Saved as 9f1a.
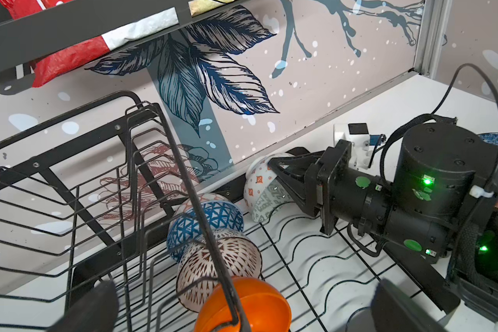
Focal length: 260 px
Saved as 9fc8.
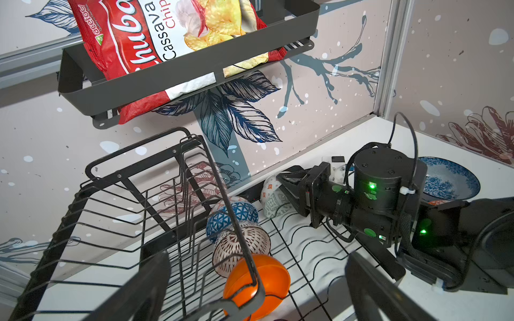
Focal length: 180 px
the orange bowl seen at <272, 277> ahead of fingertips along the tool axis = 0.12 metres.
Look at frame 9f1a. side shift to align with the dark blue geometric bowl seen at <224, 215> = Left: 0.02 metres.
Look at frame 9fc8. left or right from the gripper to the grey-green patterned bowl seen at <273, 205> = Right.
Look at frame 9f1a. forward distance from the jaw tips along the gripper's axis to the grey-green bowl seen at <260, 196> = 0.28 metres.
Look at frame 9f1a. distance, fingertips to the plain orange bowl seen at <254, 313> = 0.24 metres.
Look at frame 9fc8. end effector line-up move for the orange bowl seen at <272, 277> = Right: 0.03 metres, down: 0.22 metres.
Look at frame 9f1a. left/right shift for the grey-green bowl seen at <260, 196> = Right: 0.03 metres.
